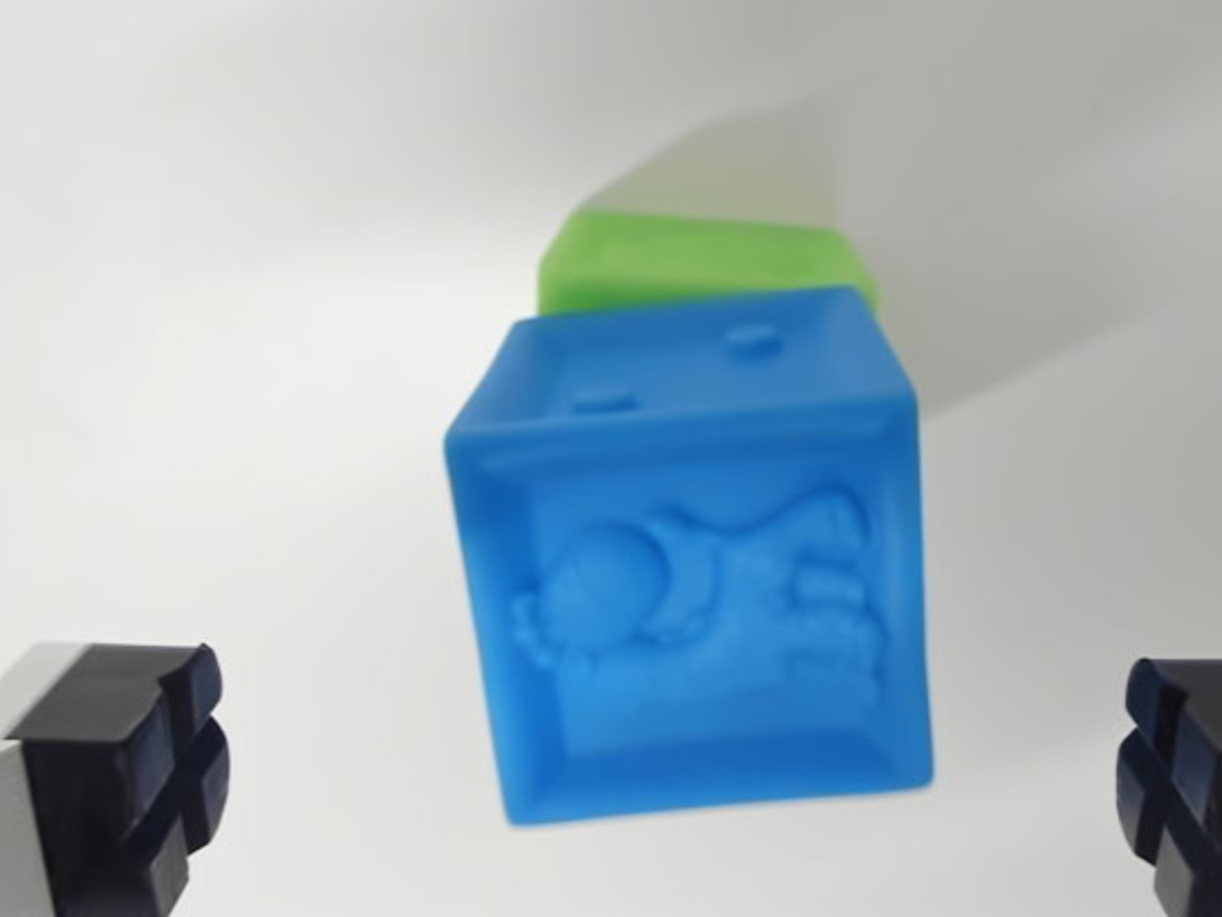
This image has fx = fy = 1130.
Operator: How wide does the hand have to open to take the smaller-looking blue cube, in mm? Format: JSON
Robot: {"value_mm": 54}
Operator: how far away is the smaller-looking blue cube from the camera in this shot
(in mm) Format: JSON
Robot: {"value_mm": 134}
